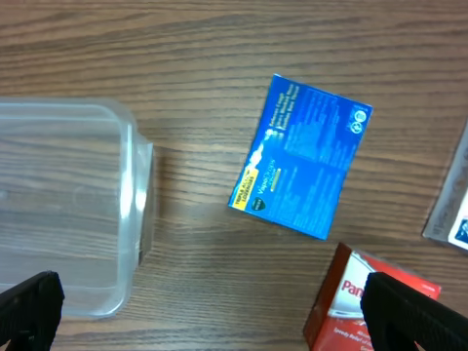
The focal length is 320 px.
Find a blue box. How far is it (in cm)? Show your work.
Location: (313, 121)
Edges: (277, 223), (323, 92)
Apparent size = √((323 - 277)² + (223 - 92)²) = 139 px
Real size ≈ 11.0 cm
Depth = focal length × real size / apparent size = 320 × 11.0 / 139 = 25.3 cm
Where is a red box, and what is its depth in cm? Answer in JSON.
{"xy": [334, 330], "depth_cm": 24.2}
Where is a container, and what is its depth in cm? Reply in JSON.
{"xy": [25, 170], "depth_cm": 29.9}
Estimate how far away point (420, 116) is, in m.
0.269
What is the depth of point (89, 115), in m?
0.202
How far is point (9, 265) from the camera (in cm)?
30.0
